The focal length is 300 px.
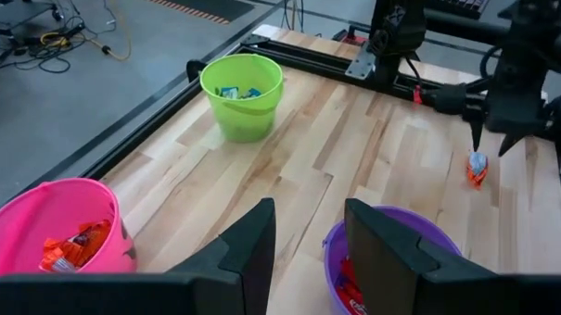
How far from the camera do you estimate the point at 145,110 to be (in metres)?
1.965

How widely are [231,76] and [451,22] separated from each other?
2.168ft

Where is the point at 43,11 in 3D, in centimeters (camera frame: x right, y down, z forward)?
(-213.1, -131.1, 269.2)

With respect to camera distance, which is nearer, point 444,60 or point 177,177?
point 177,177

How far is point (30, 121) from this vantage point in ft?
6.204

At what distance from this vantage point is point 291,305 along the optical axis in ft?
1.260

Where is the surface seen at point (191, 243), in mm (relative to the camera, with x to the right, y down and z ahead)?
(-131, 126, 442)

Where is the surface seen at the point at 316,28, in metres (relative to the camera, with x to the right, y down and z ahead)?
(0.336, -1.205, 2.788)

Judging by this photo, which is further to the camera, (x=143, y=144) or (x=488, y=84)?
(x=143, y=144)

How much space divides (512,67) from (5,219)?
647 millimetres

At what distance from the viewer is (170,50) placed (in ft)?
8.157

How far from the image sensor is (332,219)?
0.470 metres

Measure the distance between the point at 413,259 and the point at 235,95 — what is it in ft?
1.792

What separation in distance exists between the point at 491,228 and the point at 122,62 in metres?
2.610

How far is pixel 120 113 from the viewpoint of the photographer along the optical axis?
194.4 centimetres

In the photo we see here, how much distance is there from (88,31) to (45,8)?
18.63 inches

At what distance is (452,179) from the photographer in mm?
522

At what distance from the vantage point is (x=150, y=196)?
49.8 centimetres

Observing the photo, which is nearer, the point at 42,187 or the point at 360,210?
the point at 360,210

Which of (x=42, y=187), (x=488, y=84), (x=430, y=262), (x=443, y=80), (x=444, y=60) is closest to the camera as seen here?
(x=430, y=262)

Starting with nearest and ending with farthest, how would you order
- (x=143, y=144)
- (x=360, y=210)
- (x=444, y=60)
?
1. (x=360, y=210)
2. (x=143, y=144)
3. (x=444, y=60)

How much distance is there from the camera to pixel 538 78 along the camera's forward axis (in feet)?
1.235

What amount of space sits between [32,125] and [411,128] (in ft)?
7.238
